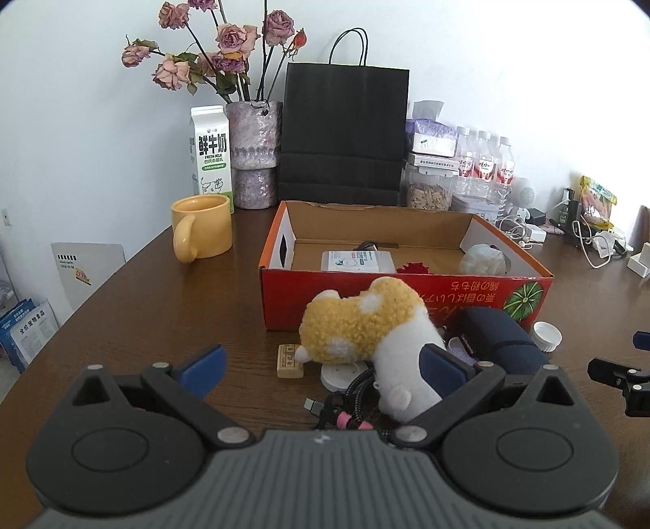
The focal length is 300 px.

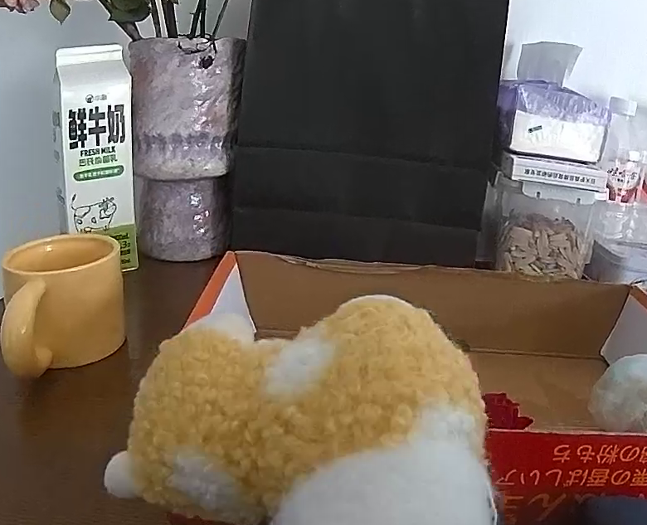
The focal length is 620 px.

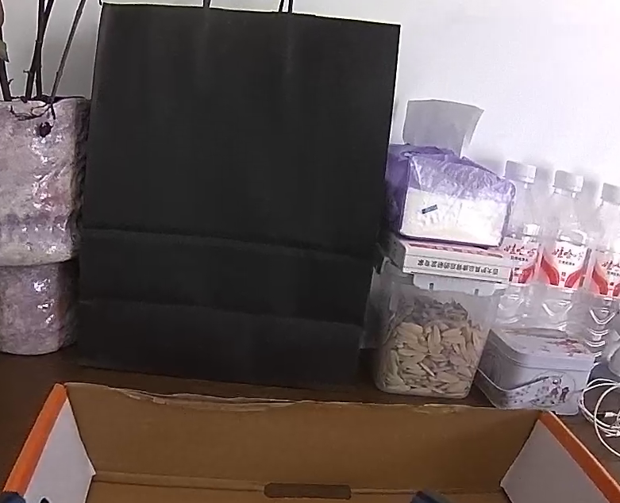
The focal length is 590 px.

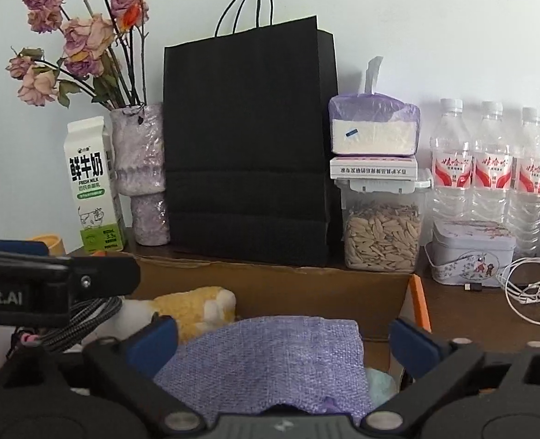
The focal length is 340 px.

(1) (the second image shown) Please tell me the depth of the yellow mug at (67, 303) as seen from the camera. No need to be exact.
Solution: roughly 42 cm
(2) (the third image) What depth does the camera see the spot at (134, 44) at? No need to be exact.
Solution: roughly 47 cm
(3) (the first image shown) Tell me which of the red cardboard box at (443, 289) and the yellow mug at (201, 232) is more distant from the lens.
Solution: the yellow mug
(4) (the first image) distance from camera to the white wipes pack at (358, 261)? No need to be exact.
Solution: roughly 35 cm
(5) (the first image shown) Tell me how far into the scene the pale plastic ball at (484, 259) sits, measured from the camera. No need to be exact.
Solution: roughly 36 cm
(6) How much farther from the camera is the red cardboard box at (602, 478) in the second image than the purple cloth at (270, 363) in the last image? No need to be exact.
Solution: 10 cm
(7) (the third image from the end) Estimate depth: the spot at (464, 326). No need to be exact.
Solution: roughly 48 cm
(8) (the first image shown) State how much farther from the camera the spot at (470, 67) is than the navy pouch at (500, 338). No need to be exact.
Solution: roughly 33 cm
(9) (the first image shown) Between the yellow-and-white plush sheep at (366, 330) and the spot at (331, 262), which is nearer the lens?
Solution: the yellow-and-white plush sheep at (366, 330)
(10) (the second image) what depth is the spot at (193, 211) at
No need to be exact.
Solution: roughly 66 cm
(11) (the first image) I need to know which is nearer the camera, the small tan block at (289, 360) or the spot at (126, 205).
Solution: the small tan block at (289, 360)
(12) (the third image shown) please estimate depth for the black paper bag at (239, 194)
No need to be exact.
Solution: roughly 50 cm
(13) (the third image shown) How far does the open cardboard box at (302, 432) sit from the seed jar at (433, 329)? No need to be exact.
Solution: roughly 21 cm
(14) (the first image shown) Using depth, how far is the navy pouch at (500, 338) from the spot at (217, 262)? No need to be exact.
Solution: roughly 38 cm
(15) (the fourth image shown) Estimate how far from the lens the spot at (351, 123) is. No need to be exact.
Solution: roughly 37 cm
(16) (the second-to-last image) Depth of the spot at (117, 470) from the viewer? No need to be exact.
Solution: roughly 35 cm
